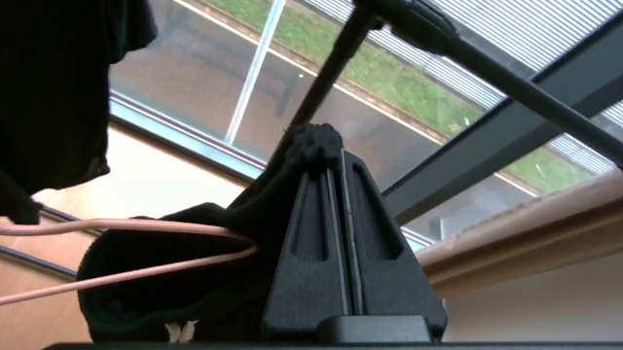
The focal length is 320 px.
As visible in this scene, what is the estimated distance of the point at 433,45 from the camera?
0.622 ft

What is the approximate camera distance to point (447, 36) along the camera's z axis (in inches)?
7.36
